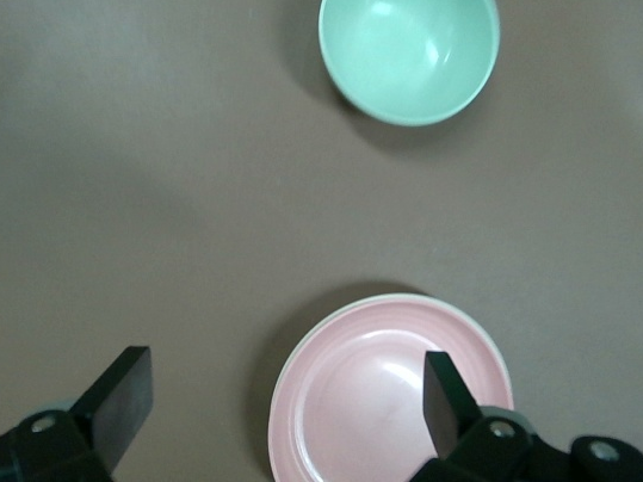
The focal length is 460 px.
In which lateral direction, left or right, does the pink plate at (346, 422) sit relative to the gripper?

right

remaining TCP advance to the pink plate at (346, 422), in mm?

approximately 186 millimeters

